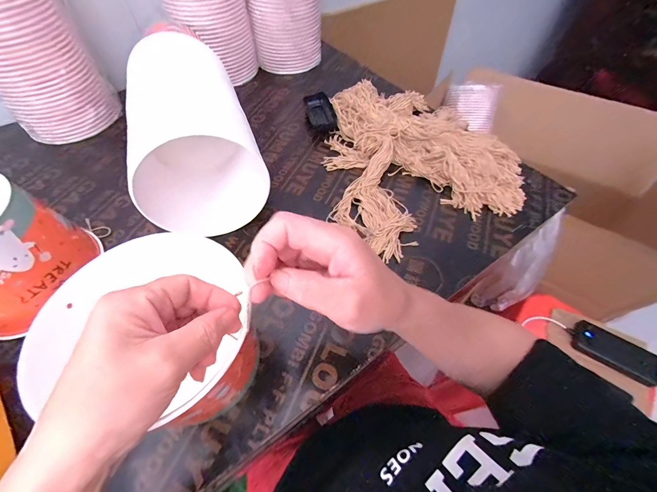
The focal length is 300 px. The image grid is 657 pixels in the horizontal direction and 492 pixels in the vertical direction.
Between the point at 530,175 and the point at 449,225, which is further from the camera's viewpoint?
the point at 530,175

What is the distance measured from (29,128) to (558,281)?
4.032 ft

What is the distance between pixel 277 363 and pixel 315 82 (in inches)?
26.09

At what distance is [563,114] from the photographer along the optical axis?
0.938 meters

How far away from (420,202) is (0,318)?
0.568 metres

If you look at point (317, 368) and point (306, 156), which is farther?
point (306, 156)

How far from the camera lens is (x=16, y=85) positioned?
19.11 inches

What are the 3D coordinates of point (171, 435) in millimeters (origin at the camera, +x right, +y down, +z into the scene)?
(-160, 193, 301)

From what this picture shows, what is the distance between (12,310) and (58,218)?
4.57 inches

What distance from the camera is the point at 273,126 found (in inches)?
24.49

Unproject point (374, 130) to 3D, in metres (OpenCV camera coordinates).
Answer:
(0.083, -0.209, 0.533)

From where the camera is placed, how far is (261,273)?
7.47 inches

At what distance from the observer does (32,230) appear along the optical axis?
0.328 m

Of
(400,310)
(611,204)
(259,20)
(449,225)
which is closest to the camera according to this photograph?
(400,310)

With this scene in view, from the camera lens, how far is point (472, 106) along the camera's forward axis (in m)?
1.008

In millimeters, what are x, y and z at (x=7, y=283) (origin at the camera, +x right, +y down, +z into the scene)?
(-341, 39, 314)

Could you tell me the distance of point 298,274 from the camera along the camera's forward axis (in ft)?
0.656

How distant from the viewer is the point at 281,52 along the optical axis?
2.252ft

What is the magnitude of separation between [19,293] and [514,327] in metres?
0.537

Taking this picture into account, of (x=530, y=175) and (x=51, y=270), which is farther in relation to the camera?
(x=530, y=175)

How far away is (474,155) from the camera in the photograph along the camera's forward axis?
1.649 ft

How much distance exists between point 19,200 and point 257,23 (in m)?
0.582

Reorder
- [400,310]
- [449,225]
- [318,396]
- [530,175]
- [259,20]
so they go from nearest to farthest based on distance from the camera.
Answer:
[400,310] < [318,396] < [449,225] < [530,175] < [259,20]
